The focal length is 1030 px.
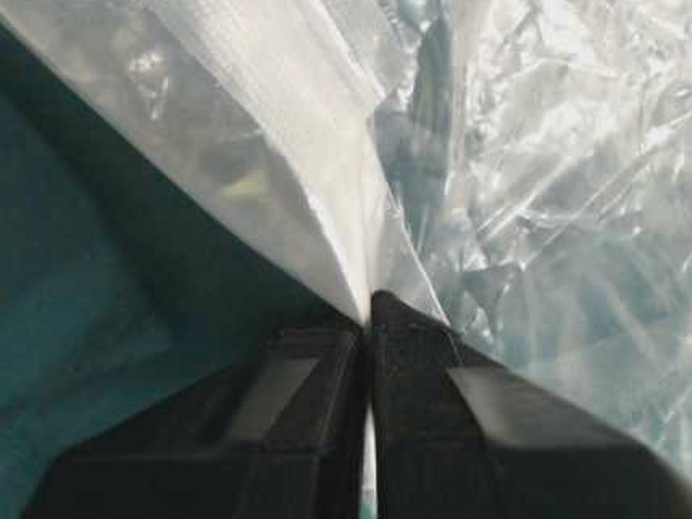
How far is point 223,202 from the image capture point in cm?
15.0

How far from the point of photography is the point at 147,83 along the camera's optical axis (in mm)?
142

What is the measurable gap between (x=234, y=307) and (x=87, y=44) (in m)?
0.04

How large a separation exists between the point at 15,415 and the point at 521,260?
8.7cm

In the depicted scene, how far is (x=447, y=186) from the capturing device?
16.5 cm

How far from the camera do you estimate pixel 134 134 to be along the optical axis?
14.4 cm

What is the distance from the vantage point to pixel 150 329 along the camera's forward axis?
0.13 m

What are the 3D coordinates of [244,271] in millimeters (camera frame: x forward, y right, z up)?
(154, -15, -2)

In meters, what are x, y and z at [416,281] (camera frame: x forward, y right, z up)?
(0.163, 0.011, -0.003)

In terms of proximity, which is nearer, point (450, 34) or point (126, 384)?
point (126, 384)

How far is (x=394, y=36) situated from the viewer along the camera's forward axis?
160 millimetres

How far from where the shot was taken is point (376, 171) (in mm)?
160

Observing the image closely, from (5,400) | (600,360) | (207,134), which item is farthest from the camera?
(600,360)

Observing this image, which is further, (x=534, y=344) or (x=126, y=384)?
(x=534, y=344)

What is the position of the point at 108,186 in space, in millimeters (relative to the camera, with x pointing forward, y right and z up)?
(131, -30, 9)

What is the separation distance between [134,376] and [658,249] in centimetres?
9.8

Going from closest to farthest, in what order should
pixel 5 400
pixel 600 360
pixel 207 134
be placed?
pixel 5 400 → pixel 207 134 → pixel 600 360

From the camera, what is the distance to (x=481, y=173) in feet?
0.55

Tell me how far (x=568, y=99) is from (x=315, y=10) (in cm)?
4.7

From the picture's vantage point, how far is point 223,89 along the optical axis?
0.14m

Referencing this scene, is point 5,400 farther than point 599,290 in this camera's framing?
No

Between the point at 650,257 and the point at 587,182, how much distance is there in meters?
0.02
